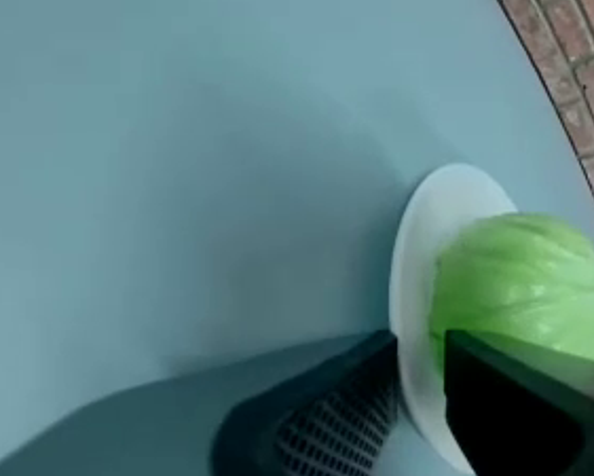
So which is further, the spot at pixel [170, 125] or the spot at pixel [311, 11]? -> the spot at pixel [311, 11]
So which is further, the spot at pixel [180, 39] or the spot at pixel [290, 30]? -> the spot at pixel [290, 30]
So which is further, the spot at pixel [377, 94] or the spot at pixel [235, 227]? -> the spot at pixel [377, 94]
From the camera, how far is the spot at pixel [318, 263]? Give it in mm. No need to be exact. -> 103 mm
